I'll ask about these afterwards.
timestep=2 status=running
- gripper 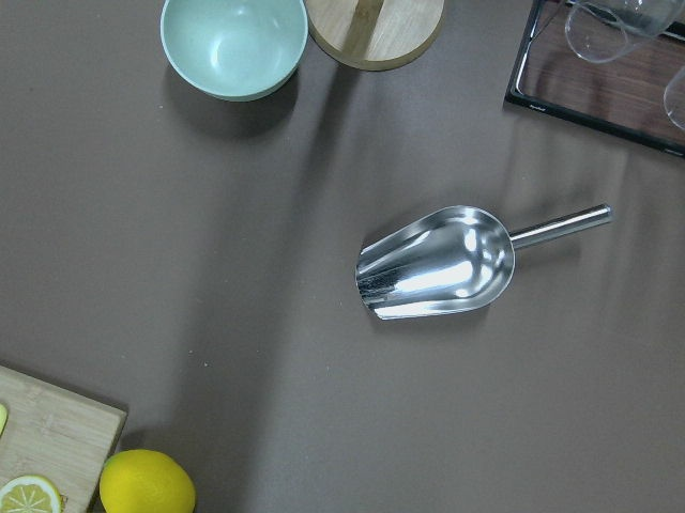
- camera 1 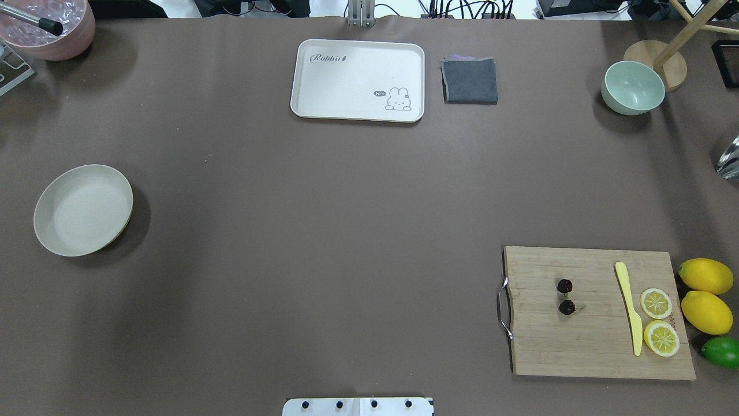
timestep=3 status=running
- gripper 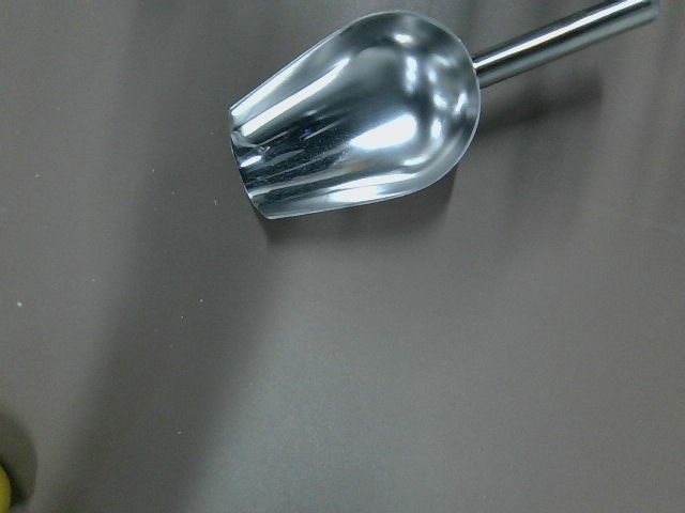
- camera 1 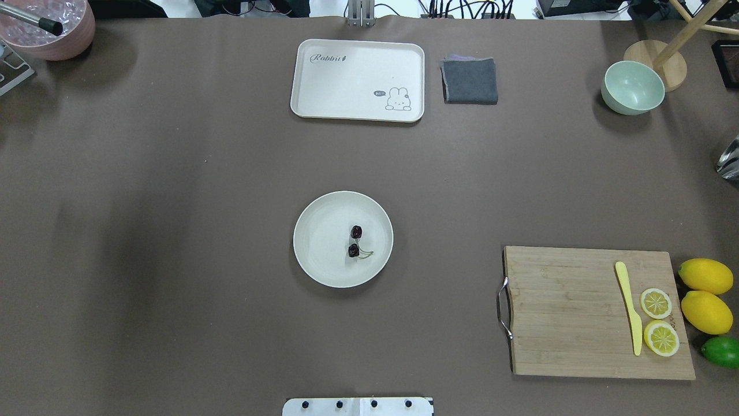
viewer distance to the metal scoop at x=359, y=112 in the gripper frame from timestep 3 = 28 cm
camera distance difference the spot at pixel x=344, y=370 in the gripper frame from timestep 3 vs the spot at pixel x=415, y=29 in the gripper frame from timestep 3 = 5 cm
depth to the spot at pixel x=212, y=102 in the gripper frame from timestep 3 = 31 cm
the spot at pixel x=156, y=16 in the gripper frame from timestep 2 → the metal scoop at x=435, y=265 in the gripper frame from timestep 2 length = 38 cm
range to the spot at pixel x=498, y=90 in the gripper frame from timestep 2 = 51 cm
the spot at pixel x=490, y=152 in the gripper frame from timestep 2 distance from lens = 51 cm
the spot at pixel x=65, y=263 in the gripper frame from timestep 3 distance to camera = 32 cm
